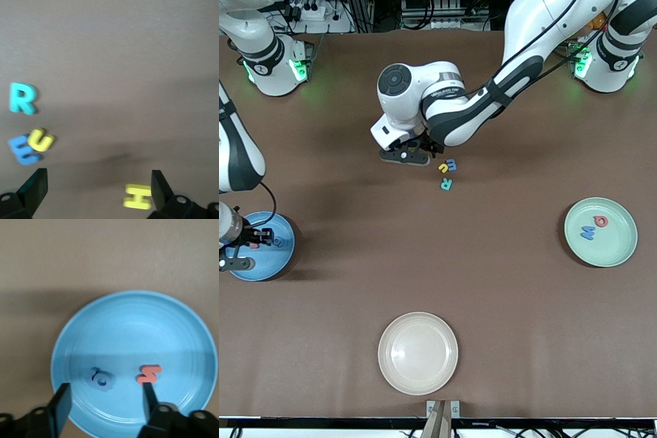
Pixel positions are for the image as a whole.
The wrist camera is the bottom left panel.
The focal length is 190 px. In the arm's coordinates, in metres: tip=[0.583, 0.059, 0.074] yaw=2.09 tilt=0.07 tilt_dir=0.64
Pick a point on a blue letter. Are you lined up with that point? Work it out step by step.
Blue letter: pixel (102, 379)
Where the gripper would land: (109, 357)
Error right in the image ≈ -0.009 m
Error up in the image ≈ -0.030 m
Image right, in the arm's axes = (cos(yaw), sin(yaw)) = (cos(2.09), sin(2.09)) = (-0.496, 0.868)
Image up, in the arm's axes = (-sin(yaw), cos(yaw)) = (-0.868, -0.496)
Move = error right × image right + error up × image up = -0.009 × (-0.496, 0.868) + (-0.030) × (-0.868, -0.496) = (0.031, 0.007) m
Goal = tip + move = (0.583, 0.059) + (0.031, 0.007) = (0.614, 0.066) m
Length of the move = √(0.031² + 0.007²) = 0.032 m
Lined up (within 0.02 m)? 0.032 ≥ 0.02, so no
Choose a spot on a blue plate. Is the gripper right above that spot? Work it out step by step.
Blue plate: pixel (133, 315)
Where the gripper would land: (109, 357)
Error right in the image ≈ 0.029 m
Error up in the image ≈ 0.053 m
Image right, in the arm's axes = (cos(yaw), sin(yaw)) = (cos(2.09), sin(2.09)) = (-0.496, 0.868)
Image up, in the arm's axes = (-sin(yaw), cos(yaw)) = (-0.868, -0.496)
Move = error right × image right + error up × image up = 0.029 × (-0.496, 0.868) + 0.053 × (-0.868, -0.496) = (-0.060, -0.001) m
Goal = tip + move = (0.583, 0.059) + (-0.060, -0.001) = (0.523, 0.058) m
Length of the move = √((-0.060)² + (-0.001)²) = 0.060 m
Lined up (within 0.02 m)? 0.060 ≥ 0.02, so no
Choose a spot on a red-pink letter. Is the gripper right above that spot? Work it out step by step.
Red-pink letter: pixel (150, 374)
Where the gripper would land: (109, 357)
Error right in the image ≈ 0.051 m
Error up in the image ≈ -0.021 m
Image right, in the arm's axes = (cos(yaw), sin(yaw)) = (cos(2.09), sin(2.09)) = (-0.496, 0.868)
Image up, in the arm's axes = (-sin(yaw), cos(yaw)) = (-0.868, -0.496)
Move = error right × image right + error up × image up = 0.051 × (-0.496, 0.868) + (-0.021) × (-0.868, -0.496) = (-0.007, 0.055) m
Goal = tip + move = (0.583, 0.059) + (-0.007, 0.055) = (0.576, 0.114) m
Length of the move = √((-0.007)² + 0.055²) = 0.055 m
Lined up (within 0.02 m)? 0.055 ≥ 0.02, so no
